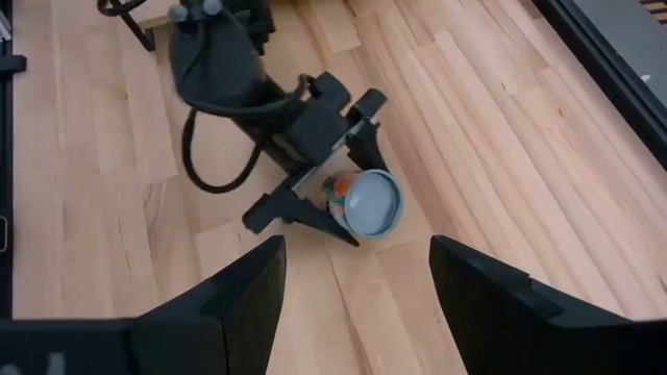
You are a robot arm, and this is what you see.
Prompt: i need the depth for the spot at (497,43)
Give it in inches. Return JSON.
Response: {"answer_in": 17.9}

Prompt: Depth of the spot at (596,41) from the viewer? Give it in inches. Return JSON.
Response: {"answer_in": 16.8}

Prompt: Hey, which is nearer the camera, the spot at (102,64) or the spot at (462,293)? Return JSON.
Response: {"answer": "spot at (462,293)"}

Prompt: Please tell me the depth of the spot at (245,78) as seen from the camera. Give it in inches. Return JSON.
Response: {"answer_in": 9.2}

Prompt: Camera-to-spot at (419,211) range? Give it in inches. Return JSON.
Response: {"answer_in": 14.8}

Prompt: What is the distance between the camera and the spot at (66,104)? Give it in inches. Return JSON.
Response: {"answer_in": 17.6}

